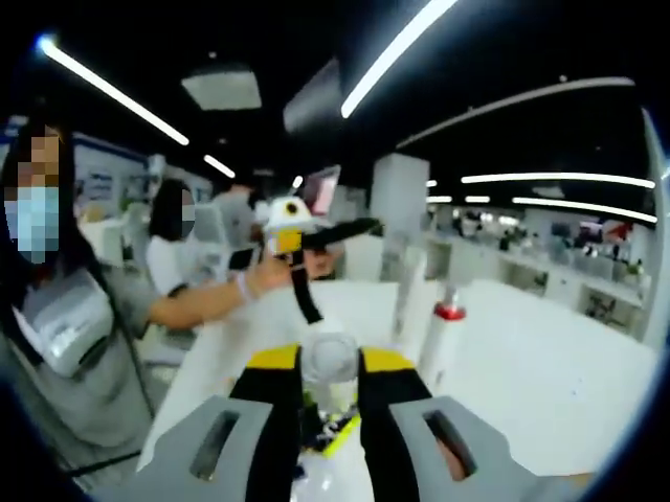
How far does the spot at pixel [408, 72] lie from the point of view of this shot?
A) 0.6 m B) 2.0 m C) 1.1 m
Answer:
B
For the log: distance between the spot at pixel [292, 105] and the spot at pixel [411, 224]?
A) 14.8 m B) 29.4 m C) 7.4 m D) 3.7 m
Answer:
D
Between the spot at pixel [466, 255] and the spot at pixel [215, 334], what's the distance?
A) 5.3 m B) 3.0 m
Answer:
B
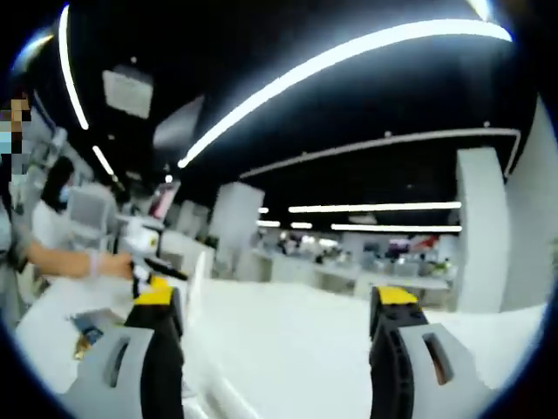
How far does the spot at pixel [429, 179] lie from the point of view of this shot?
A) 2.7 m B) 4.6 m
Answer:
A
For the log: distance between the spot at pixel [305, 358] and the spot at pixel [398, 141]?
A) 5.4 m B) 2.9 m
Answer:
B
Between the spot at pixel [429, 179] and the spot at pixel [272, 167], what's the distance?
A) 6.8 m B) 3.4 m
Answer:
B
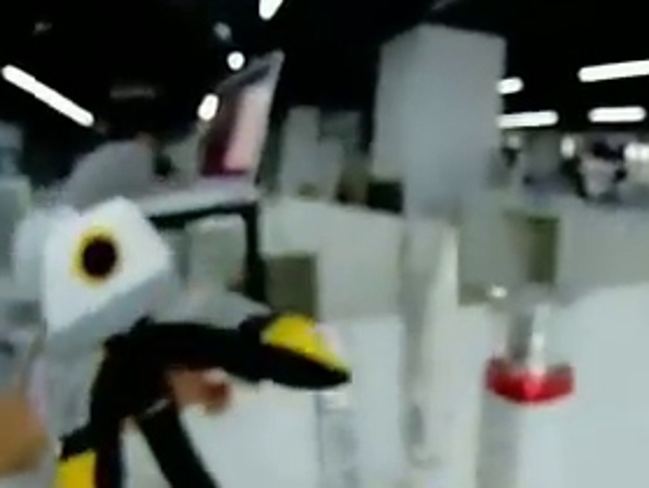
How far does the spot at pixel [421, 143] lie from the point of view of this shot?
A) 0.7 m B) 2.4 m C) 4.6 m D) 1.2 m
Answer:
C
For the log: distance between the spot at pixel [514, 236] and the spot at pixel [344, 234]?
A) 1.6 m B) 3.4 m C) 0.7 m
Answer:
A
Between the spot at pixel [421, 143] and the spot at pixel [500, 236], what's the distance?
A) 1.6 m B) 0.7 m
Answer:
A
